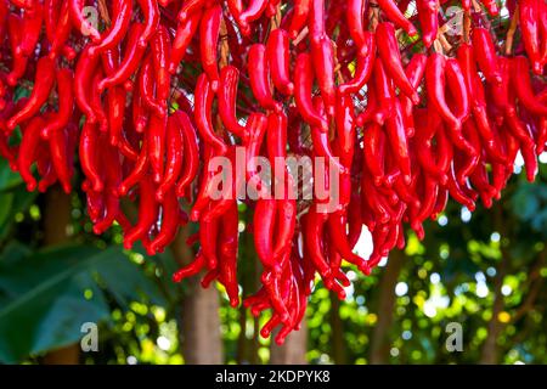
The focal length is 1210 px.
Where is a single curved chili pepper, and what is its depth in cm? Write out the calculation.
Location: (230, 254)
Opposite edges: (232, 203), (232, 306)
Apparent size = 306 - 203 = 103 px
Real size: about 12.0 cm
Depth = focal length * real size / apparent size = 1210 * 12.0 / 103 = 141.0 cm
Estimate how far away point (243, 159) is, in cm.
133.9
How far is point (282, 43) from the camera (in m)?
1.34
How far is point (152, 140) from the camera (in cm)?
137.7
